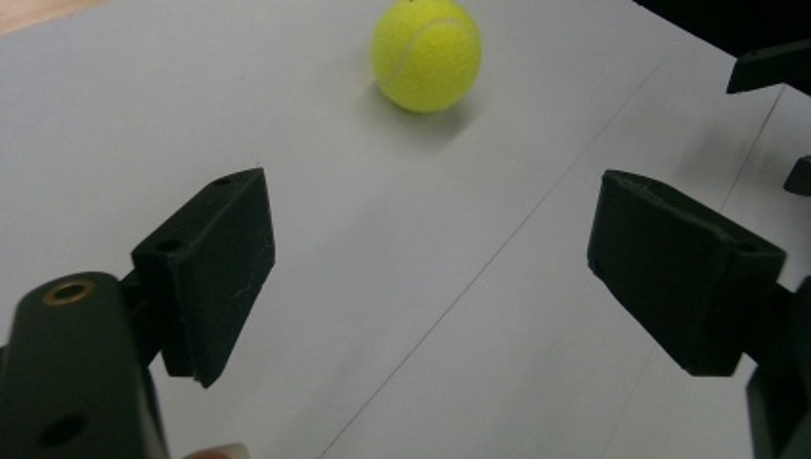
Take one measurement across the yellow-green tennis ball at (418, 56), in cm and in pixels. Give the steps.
True size: about 6.2 cm
Endpoints: (372, 56), (481, 56)
Apparent size = 481 - 372 = 109 px
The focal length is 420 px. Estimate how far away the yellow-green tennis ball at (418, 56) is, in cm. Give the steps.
Distance = focal length * true size / apparent size = 420 * 6.2 / 109 = 23.9 cm
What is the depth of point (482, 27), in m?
0.334
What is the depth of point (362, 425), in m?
0.170
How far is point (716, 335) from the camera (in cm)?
7.4
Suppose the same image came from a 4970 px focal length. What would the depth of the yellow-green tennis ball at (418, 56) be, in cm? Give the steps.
Distance = focal length * true size / apparent size = 4970 * 6.2 / 109 = 282.7 cm
